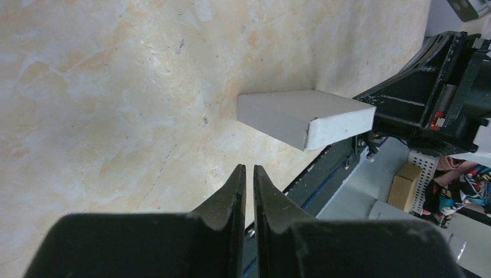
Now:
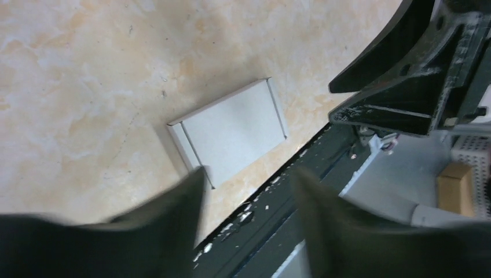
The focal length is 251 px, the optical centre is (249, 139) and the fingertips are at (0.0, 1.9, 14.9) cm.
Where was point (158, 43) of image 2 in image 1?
[208, 62]
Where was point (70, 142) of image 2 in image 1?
[99, 186]
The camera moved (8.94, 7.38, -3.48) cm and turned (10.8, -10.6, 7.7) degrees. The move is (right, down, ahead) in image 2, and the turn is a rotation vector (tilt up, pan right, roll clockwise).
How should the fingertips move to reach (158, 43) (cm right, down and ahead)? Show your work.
Match in image 1: (208, 62)
Lens distortion: small
With the camera's turn undone = (208, 62) rotated by (-10.8, 10.6, -7.7) degrees = (249, 115)
Shift in x = 249 - 158 = 91 px
Pixels from centre = 249 - 249 = 0 px
Depth = (focal length × move right - pixels from centre × move ahead) / shift = (251 × 8.94 - 0 × (-3.48)) / 91 = (2243.94 - 0) / 91 = 2243.94 / 91 = 24.7 cm
Right of the camera = (x - centre x) × depth / focal length = (158 - 249) × 24.7 / 251 = -9.0 cm
Down from the camera = (y - centre y) × depth / focal length = (43 - 139) × 24.7 / 251 = -9.4 cm
From the fingertips = (right, down, depth) - fingertips = (-9.0, -9.4, 24.7) - (0.0, 1.9, 14.9) = (-9.0, -11.3, 9.8) cm
Would closing now pinch that exact spot? no
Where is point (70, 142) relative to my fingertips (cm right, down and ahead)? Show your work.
Match in image 1: (99, 186)
Lens distortion: small
With the camera's turn undone = (99, 186) rotated by (-10.8, 10.6, -7.7) degrees = (160, 248)
Shift in y = 248 - 142 = 106 px
Pixels from centre = 248 - 139 = 109 px
Depth = (focal length × move down - pixels from centre × move ahead) / shift = (251 × 7.38 - 109 × (-3.48)) / 106 = (1852.38 - (-379.32)) / 106 = 2231.7 / 106 = 21.1 cm
Right of the camera ≈ -15.3 cm
Down from the camera ≈ 0.3 cm
From the fingertips = (right, down, depth) - fingertips = (-15.3, 0.3, 21.1) - (0.0, 1.9, 14.9) = (-15.3, -1.6, 6.2) cm
Would closing now pinch that exact spot? no
